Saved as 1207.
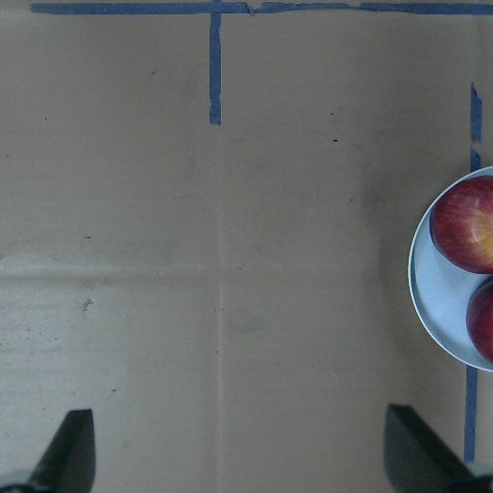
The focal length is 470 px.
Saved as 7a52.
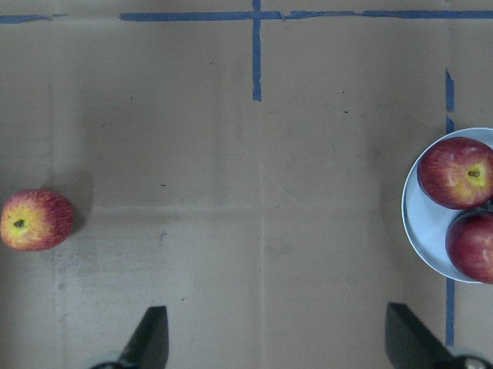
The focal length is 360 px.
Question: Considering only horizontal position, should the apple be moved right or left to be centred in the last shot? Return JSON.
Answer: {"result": "right"}

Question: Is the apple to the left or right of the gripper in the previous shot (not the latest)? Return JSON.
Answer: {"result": "right"}

